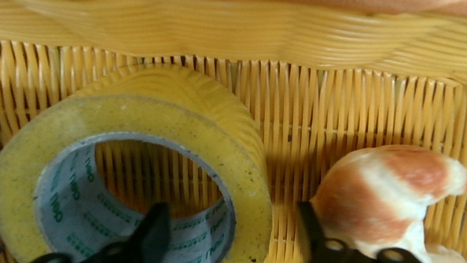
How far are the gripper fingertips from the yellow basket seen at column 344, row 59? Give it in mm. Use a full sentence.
The yellow basket seen at column 344, row 59 sits 99 mm from the gripper's fingertips.
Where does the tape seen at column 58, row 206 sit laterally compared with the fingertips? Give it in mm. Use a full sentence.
To line the gripper up with the tape seen at column 58, row 206, it needs to move 78 mm to the left.
